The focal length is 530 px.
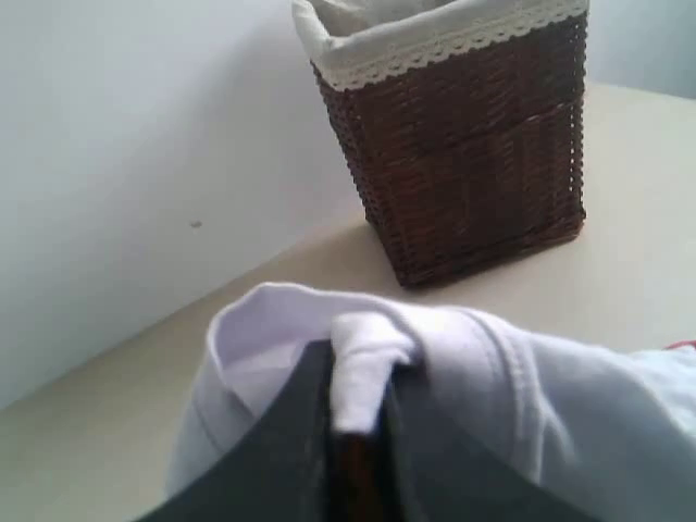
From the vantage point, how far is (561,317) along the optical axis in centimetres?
65.3

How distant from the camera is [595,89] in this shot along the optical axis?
43.98 inches

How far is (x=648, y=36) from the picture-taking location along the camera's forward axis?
1.172m

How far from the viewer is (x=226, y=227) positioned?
84.2cm

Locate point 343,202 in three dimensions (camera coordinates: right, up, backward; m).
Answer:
(-0.005, 0.061, -0.955)

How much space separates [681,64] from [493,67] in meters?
0.956

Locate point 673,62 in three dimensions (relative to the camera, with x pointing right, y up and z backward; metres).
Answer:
(0.764, 0.407, -1.261)

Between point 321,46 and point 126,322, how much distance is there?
0.512 meters

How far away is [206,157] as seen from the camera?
0.776 metres

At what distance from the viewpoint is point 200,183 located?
2.585 feet

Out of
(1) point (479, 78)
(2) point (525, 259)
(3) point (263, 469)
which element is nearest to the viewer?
(3) point (263, 469)

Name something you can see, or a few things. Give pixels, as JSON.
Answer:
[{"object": "white T-shirt", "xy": [501, 381]}, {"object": "lace-edged cloth liner", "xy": [435, 33]}]

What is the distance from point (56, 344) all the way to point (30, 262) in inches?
5.29

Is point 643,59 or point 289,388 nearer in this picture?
point 289,388

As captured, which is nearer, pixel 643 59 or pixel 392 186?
pixel 392 186

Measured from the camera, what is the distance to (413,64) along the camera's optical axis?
57.4 centimetres

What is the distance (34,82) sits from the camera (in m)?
0.626

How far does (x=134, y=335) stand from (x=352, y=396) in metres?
0.817
